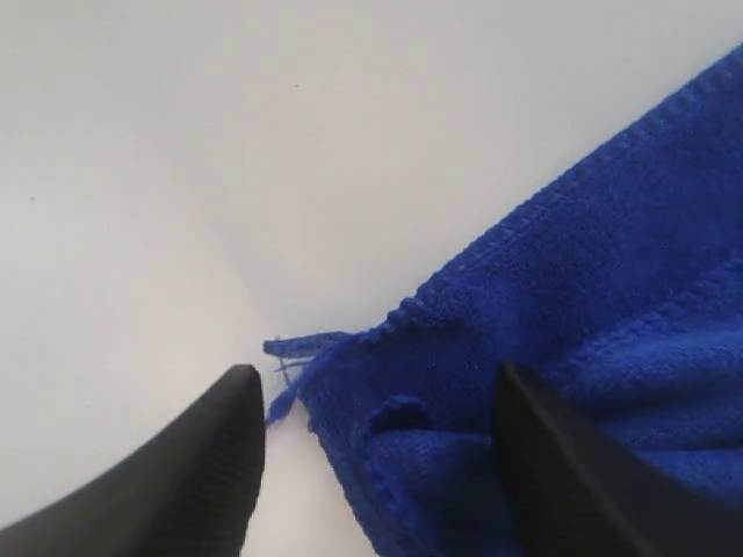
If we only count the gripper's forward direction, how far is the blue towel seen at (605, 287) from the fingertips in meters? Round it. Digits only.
0.03
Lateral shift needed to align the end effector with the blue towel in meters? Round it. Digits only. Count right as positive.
0.06
